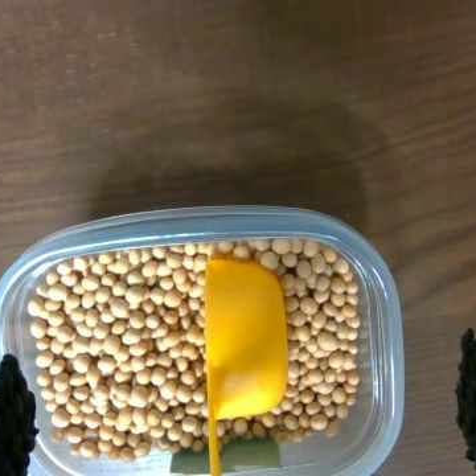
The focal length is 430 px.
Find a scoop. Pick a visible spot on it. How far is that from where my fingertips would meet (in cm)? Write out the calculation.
Where the fingertips would meet: pixel (230, 393), depth ≈ 9.5 cm
Scoop: pixel (245, 308), depth ≈ 16.6 cm
Ahead = object depth - fingertip depth = 16.6 - 9.5 = 7.1 cm
Right of the fingertips ≈ 0.6 cm
Down from the fingertips ≈ -0.7 cm
Total distance = √(ahead² + right² + down²) = √(7.1² + 0.6² + (-0.7)²) = 7.2 cm
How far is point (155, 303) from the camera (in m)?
0.18
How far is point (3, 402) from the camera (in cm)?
8.4
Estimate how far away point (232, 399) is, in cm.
16.5
